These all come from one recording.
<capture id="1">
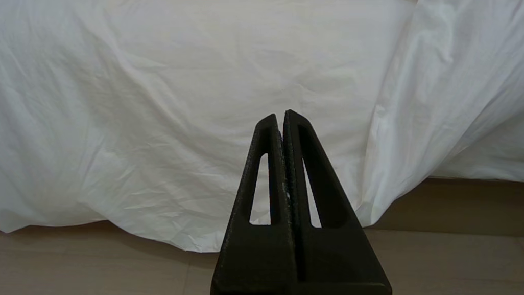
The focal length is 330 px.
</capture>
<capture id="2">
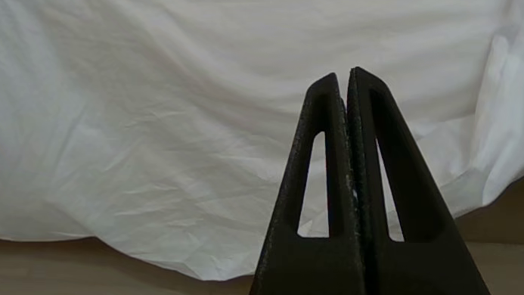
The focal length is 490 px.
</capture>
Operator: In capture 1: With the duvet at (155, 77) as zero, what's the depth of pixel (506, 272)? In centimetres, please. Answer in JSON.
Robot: {"value_cm": 31.2}
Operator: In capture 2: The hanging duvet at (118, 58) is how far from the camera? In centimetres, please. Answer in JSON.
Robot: {"value_cm": 56.2}
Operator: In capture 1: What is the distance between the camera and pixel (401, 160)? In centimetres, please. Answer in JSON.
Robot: {"value_cm": 49.9}
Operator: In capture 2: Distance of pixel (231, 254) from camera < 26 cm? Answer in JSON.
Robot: {"value": false}
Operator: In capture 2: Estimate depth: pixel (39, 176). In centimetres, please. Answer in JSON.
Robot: {"value_cm": 64.1}
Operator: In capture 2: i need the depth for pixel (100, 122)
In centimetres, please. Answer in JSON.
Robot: {"value_cm": 61.2}
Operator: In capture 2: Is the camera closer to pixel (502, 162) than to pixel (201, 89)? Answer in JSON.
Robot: {"value": true}
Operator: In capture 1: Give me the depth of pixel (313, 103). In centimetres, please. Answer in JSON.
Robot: {"value_cm": 52.4}
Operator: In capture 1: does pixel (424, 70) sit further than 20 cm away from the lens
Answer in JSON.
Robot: {"value": true}
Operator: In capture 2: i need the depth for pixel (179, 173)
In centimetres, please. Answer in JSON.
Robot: {"value_cm": 62.3}
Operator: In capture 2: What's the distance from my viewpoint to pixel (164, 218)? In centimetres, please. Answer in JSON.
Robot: {"value_cm": 66.4}
